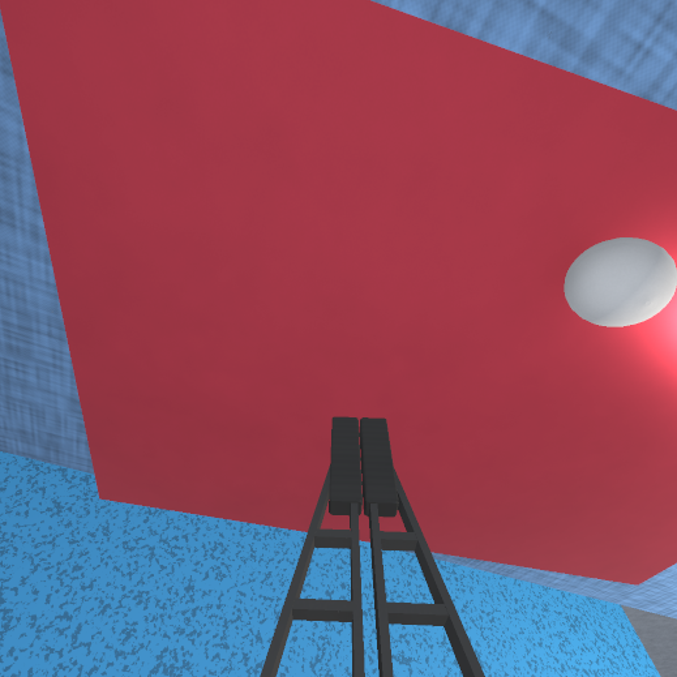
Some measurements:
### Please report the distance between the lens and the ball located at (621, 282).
15.8 centimeters

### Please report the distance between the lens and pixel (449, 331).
21.7 centimeters

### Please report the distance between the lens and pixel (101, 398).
25.0 centimeters

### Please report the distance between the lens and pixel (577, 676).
53.9 centimeters

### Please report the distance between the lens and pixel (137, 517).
46.0 centimeters

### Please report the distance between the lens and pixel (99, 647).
35.3 centimeters

